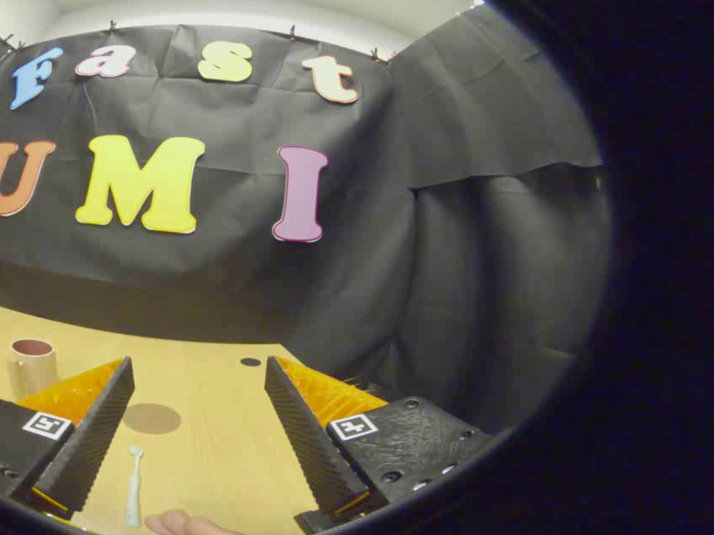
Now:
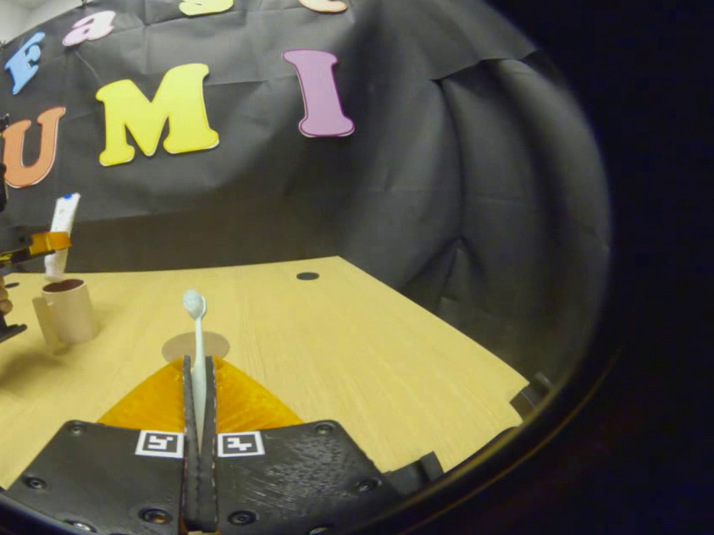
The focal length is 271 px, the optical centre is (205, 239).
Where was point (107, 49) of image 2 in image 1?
[114, 93]
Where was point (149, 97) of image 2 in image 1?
[140, 164]
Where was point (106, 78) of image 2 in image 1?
[104, 127]
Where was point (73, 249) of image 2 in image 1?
[30, 292]
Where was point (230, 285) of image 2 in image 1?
[179, 363]
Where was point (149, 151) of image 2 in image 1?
[126, 221]
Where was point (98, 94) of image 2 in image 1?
[92, 143]
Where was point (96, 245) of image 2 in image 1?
[54, 295]
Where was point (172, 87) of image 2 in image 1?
[164, 159]
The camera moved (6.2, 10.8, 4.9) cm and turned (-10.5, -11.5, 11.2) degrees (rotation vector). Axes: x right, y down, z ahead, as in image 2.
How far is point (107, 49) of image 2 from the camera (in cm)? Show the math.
Match in image 1: (114, 93)
Lens distortion: too large to triangulate
Depth ≈ 67.8 cm
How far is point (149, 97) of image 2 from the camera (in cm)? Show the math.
Match in image 1: (140, 164)
Lens distortion: too large to triangulate
Depth ≈ 68.5 cm
